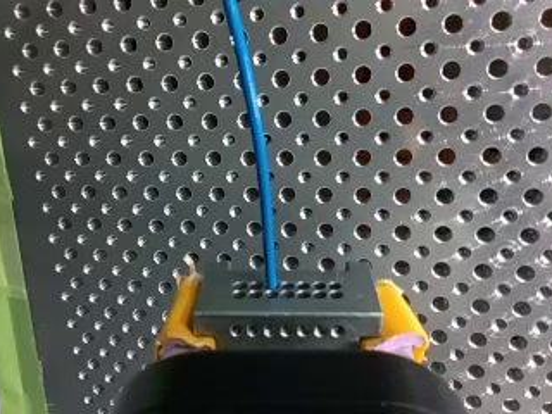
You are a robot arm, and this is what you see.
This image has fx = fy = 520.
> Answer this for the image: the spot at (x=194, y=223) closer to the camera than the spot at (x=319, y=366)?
no
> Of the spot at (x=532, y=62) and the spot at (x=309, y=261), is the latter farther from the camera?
yes
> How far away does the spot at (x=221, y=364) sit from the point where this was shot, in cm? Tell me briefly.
The scene depth at the spot at (x=221, y=364) is 8.3 centimeters.
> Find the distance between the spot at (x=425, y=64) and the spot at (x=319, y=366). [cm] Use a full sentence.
Measured in 3D, the distance from the spot at (x=425, y=64) to the spot at (x=319, y=366) is 19.5 centimeters.
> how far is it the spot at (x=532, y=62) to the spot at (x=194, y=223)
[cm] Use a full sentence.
The real-world distance between the spot at (x=532, y=62) and the spot at (x=194, y=223) is approximately 18.9 centimeters.
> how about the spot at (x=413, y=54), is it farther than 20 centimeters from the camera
yes
